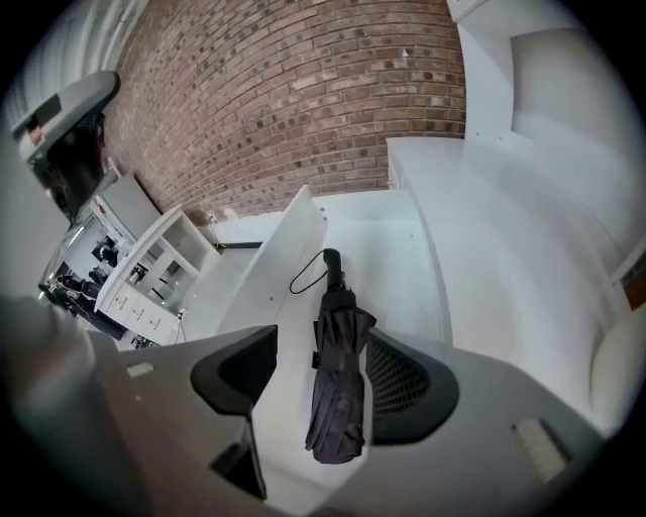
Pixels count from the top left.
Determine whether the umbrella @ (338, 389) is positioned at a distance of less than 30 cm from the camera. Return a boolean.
true
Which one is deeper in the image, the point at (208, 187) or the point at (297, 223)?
the point at (208, 187)
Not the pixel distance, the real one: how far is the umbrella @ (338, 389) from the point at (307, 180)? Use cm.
roughly 96.6 cm
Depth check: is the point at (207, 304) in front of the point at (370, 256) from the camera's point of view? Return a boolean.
false
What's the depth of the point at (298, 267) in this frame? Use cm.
roughly 35.2 cm
